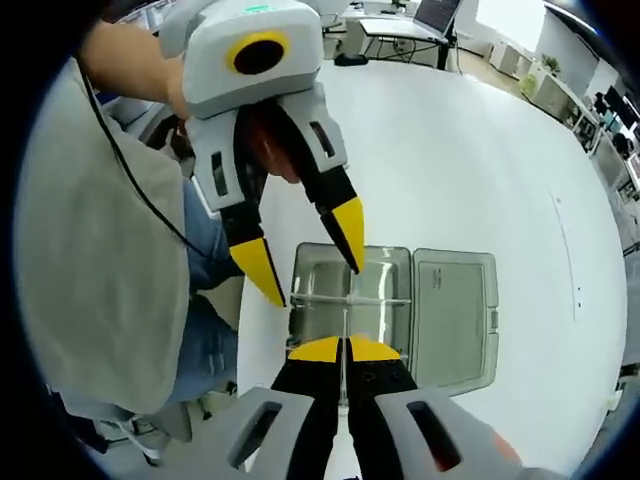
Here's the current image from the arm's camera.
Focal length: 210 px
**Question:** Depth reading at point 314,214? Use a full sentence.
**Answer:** Point 314,214 lies at roughly 277 mm from the camera.

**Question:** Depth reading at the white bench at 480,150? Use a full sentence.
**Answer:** The white bench at 480,150 lies at roughly 309 mm from the camera.

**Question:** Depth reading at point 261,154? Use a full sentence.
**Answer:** Point 261,154 lies at roughly 136 mm from the camera.

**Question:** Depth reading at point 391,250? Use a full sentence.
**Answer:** Point 391,250 lies at roughly 210 mm from the camera.

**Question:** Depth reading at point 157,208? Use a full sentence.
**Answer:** Point 157,208 lies at roughly 195 mm from the camera.

